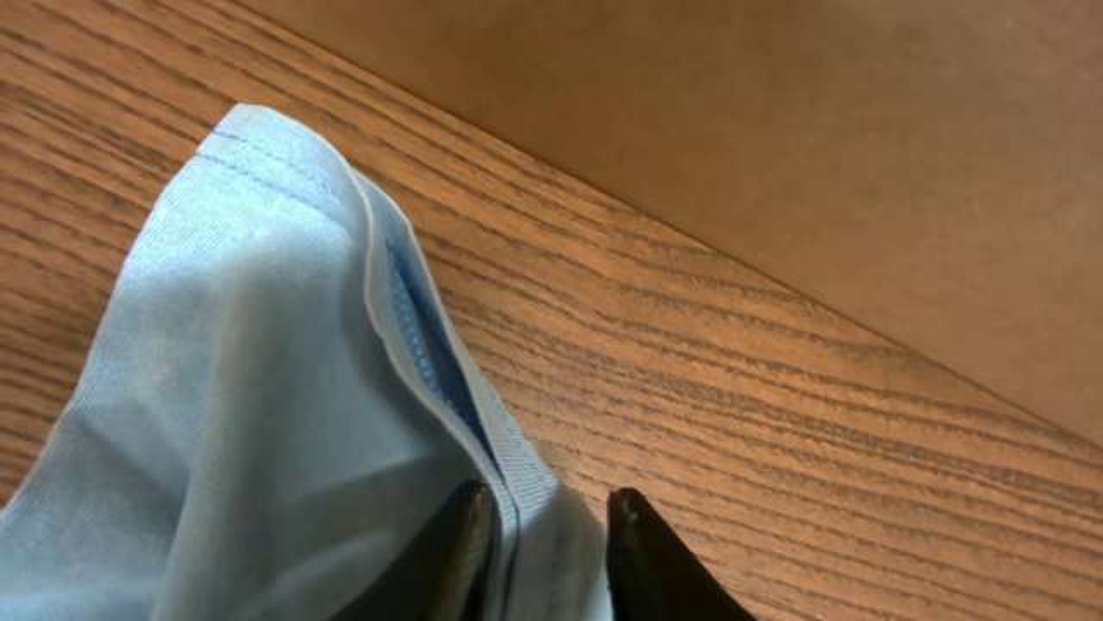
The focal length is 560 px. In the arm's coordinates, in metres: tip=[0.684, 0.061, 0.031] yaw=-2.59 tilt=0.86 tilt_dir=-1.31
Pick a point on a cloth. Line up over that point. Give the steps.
Cloth: at (285, 414)
Spot straight below the gripper: (518, 511)
Gap right in the image ≈ -0.046 m
Gap up in the image ≈ 0.017 m
Image right, in the arm's axes = (cos(yaw), sin(yaw)) = (cos(-2.59), sin(-2.59)) = (-0.852, -0.524)
Image up, in the arm's axes = (-sin(yaw), cos(yaw)) = (0.524, -0.852)
Move = gap right × image right + gap up × image up = -0.046 × (-0.852, -0.524) + 0.017 × (0.524, -0.852) = (0.048, 0.010) m
Target = tip + move = (0.684, 0.061) + (0.048, 0.010) = (0.732, 0.071) m
Length of the move = √(0.048² + 0.010²) = 0.049 m
Lined up before the move (within 0.02 m)? 0.049 ≥ 0.02, so no
